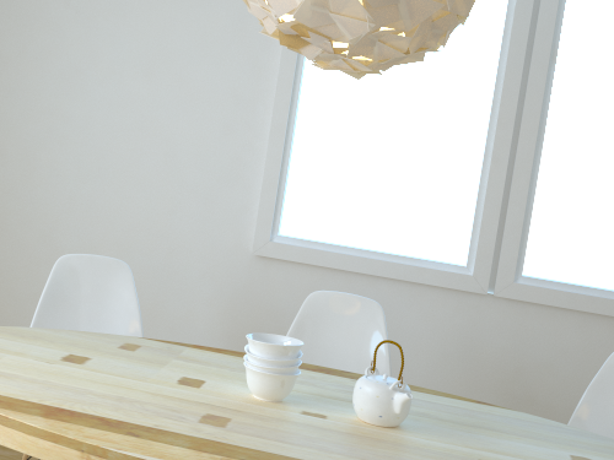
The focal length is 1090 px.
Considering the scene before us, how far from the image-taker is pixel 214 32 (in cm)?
441

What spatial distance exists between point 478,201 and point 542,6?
78cm

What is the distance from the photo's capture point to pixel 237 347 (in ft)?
14.8

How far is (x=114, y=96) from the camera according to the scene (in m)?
4.48

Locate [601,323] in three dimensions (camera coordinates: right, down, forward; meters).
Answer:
(1.11, 0.35, 4.32)

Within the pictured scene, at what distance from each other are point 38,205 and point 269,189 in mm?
1008

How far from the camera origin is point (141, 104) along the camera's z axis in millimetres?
4465

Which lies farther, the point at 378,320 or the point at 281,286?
the point at 281,286

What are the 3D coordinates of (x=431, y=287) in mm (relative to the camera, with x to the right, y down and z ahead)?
(484, 224, 4382)

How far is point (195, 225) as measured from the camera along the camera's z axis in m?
4.48

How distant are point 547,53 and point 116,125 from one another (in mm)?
1739

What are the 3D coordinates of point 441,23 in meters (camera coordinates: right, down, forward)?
(0.31, -0.47, 2.51)

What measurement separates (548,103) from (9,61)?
2.21 m

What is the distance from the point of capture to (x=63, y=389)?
2625 millimetres

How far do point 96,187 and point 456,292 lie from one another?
1.53 meters

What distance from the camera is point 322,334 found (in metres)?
3.75

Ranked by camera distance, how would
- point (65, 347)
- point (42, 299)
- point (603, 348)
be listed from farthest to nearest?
1. point (603, 348)
2. point (42, 299)
3. point (65, 347)

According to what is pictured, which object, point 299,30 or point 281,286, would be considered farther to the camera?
point 281,286

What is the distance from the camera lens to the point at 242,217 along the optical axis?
4.45 metres

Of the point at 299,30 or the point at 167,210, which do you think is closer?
the point at 299,30

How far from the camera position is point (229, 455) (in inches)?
92.3

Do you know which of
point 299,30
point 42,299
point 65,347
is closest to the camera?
point 299,30

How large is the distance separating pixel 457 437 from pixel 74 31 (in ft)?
8.30
